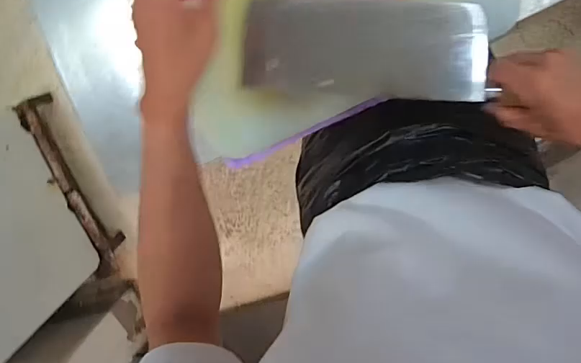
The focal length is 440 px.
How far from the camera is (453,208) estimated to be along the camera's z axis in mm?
317

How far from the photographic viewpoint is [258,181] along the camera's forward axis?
5.134 feet

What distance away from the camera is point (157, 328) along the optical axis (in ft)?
1.348

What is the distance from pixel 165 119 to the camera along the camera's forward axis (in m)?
0.352

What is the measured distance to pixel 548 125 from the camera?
12.97 inches

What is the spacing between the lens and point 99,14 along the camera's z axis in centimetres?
53.0

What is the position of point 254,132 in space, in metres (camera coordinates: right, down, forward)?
(-0.042, -0.057, 0.518)

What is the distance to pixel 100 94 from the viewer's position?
57.3 centimetres

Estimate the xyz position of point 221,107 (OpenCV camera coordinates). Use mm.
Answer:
(-82, -86, 513)

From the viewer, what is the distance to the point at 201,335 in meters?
0.430

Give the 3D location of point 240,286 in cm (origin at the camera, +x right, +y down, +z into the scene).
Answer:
(-20.2, 43.1, 175.5)

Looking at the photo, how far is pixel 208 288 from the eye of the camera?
16.62 inches
